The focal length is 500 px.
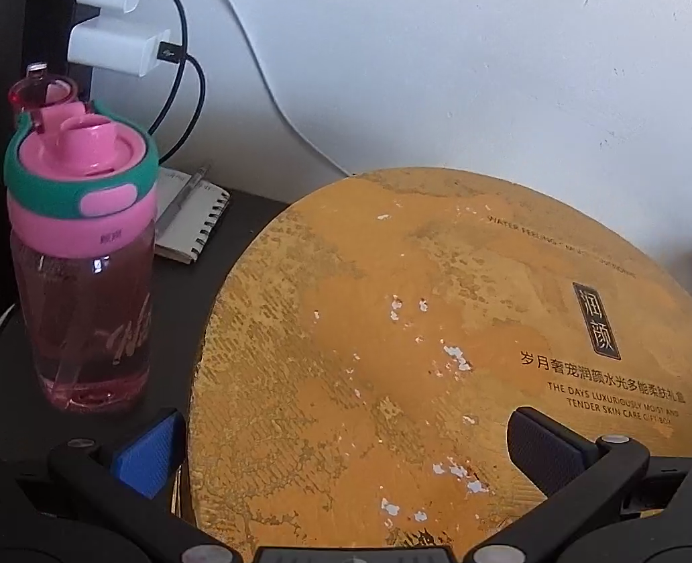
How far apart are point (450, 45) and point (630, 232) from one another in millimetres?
289

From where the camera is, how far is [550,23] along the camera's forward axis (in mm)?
367

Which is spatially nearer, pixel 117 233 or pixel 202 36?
pixel 117 233

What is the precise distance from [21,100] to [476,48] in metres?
0.353

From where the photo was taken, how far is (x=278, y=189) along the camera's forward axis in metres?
0.481

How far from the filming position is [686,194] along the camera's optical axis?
1.487 feet

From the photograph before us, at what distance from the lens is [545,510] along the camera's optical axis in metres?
0.069

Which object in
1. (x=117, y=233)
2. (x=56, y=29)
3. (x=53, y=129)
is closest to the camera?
(x=53, y=129)

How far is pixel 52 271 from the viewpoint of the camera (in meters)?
0.190

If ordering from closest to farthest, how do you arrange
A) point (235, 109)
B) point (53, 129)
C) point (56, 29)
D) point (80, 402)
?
1. point (53, 129)
2. point (80, 402)
3. point (56, 29)
4. point (235, 109)

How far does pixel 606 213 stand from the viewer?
478 mm

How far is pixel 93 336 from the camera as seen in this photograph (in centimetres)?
21.6

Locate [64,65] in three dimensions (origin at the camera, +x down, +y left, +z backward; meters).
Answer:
(-0.157, 0.204, -0.294)

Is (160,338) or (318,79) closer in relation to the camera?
(160,338)

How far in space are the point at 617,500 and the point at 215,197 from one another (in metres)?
0.415

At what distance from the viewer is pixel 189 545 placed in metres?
0.062

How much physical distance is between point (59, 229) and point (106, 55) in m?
0.190

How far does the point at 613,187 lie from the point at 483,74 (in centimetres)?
18.8

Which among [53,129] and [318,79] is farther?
[318,79]

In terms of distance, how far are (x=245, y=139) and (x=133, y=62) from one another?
160 mm

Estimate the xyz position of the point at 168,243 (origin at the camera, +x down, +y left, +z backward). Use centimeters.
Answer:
(-3.0, 13.8, -37.1)

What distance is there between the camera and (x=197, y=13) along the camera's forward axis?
374mm

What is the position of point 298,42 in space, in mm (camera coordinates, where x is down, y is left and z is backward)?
(-205, 41, -393)
